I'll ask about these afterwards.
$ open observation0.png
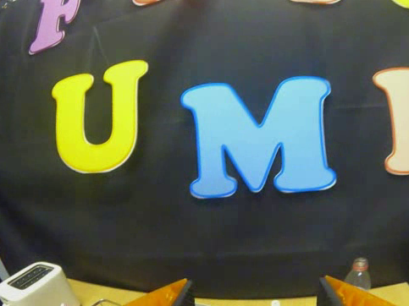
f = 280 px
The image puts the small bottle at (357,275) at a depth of 42.2 cm.
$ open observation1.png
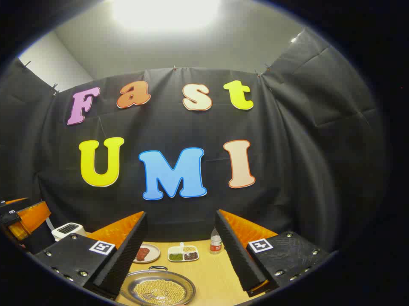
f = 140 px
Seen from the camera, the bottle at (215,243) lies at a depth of 52.3 cm.
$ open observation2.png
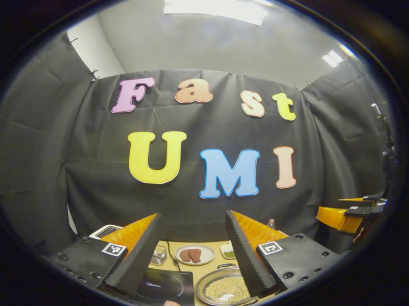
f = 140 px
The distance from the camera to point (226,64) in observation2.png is 171.6 cm.
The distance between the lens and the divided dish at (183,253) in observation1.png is 51.6 cm.
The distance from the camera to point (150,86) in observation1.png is 70.0 cm.
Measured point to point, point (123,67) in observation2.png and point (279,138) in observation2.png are 259.3 cm apart.
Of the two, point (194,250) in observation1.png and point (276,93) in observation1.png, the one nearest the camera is point (194,250) in observation1.png.
